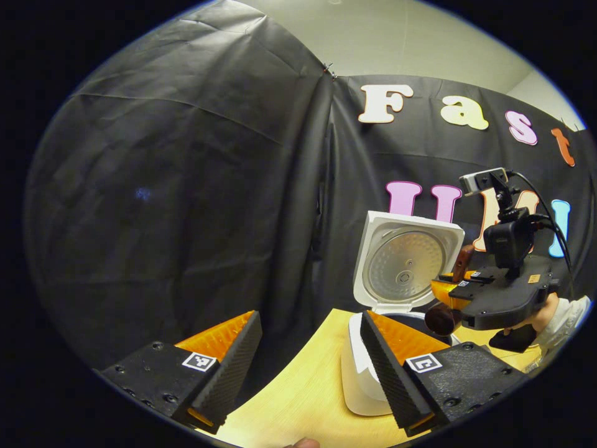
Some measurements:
**Question:** At what distance from the camera does the rice cooker near (360, 373) appear? [centimeters] Return JSON.
**Answer:** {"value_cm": 20.3}

**Question:** Give the depth of the point at (421, 148) relative to the camera. [centimeters] Return JSON.
**Answer:** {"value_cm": 67.3}

**Question:** Tell me how far into the scene the lid near (403, 264) sits, measured from the camera. [centimeters] Return JSON.
**Answer:** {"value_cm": 37.5}

